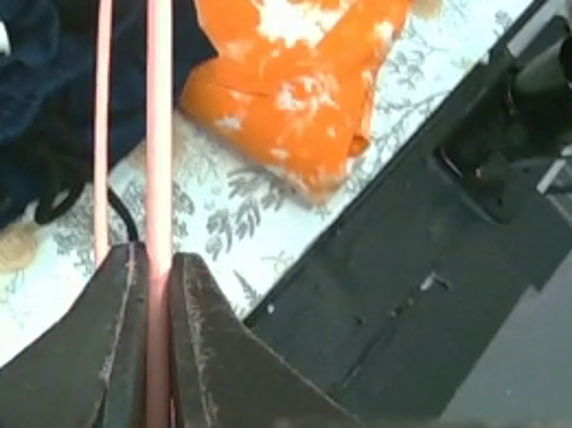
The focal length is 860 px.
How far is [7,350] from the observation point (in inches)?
16.46

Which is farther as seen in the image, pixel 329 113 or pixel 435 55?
pixel 435 55

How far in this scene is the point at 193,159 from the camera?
50.7cm

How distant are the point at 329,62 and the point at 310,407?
467 mm

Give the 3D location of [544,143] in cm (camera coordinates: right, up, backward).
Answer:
(17.6, 4.9, -62.0)

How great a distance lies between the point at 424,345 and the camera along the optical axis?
541 millimetres

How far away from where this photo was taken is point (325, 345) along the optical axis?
0.507 m

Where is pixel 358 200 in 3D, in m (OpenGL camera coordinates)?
(0.044, 0.009, -0.555)

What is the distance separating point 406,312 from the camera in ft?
1.781

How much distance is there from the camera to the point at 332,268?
528mm

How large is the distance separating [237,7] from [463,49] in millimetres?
200

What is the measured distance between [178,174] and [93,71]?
0.316ft

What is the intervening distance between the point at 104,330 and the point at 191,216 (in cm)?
39.6

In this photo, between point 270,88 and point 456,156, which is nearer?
point 270,88

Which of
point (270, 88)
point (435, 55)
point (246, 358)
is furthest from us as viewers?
point (435, 55)

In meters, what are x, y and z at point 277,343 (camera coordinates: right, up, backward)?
(-0.006, -0.072, -0.494)

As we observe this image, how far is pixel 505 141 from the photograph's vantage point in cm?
61.6

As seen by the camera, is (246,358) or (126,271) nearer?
(246,358)

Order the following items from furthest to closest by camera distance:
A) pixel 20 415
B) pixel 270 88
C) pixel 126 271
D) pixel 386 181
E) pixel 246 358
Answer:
1. pixel 386 181
2. pixel 270 88
3. pixel 126 271
4. pixel 246 358
5. pixel 20 415

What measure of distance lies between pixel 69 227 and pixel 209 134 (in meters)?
0.110

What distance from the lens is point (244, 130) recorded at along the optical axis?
50.1cm

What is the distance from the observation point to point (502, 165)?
0.611 metres

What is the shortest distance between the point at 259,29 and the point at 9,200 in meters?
0.196
